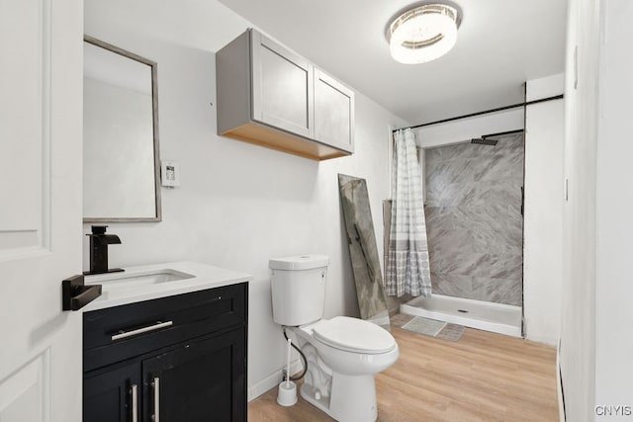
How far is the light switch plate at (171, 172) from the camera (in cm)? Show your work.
Edge pixels: (170, 160), (170, 187)
Real span ≈ 13.4 cm
Span in the image = 187 − 160 = 27 px
Focal length ≈ 290 px
Distance = focal length × real span ÷ span in the image = 290 × 13.4 ÷ 27 = 143.9 cm
